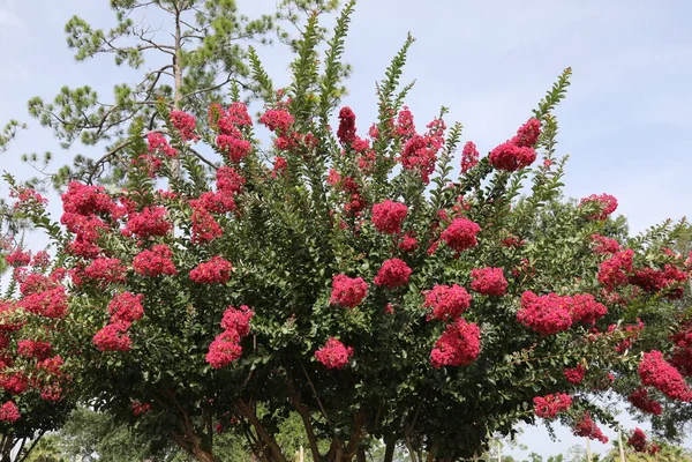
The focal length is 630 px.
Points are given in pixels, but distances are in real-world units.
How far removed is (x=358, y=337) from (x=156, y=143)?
3099mm

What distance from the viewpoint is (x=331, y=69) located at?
21.0 ft

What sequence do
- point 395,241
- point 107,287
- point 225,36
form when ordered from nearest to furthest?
point 395,241 < point 107,287 < point 225,36

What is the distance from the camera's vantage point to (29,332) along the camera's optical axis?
22.6 ft

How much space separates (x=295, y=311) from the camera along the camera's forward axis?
20.7 ft

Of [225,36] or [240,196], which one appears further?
[225,36]

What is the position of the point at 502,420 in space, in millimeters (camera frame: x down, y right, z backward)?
(1977, 1629, -6551)

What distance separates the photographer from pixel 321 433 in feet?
26.5

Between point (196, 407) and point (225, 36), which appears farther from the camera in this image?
point (225, 36)

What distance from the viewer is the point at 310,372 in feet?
23.4

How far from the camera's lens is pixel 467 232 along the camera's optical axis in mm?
5145

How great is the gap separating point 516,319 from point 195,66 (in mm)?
11640

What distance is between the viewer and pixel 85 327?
629 centimetres

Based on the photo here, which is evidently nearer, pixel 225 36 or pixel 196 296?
pixel 196 296

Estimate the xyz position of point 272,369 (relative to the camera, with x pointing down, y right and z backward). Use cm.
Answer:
(153, -81, -698)

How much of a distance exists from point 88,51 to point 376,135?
38.2 ft

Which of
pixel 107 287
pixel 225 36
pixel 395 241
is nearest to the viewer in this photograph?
pixel 395 241

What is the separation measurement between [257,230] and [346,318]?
1.60 meters

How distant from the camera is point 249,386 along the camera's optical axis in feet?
23.7

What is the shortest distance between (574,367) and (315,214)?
306 cm

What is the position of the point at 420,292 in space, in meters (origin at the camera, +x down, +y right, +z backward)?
(0.58, 0.70, -5.93)

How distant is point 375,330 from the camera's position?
5742mm

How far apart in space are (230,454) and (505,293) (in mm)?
17598
